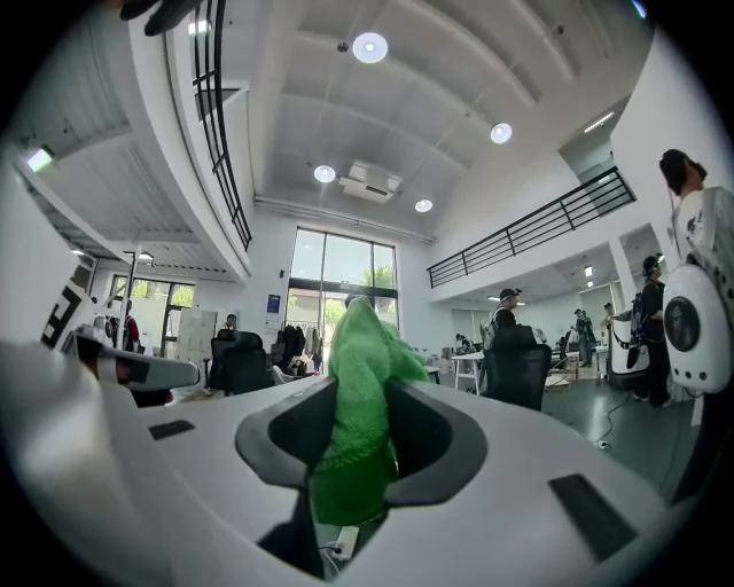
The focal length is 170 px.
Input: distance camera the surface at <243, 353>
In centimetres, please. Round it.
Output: 126
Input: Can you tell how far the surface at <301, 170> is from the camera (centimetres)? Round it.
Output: 427
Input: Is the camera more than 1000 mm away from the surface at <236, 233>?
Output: yes
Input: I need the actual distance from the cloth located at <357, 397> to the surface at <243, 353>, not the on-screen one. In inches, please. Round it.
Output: 66
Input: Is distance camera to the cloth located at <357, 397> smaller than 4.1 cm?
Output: no
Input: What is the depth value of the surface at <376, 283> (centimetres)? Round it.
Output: 562
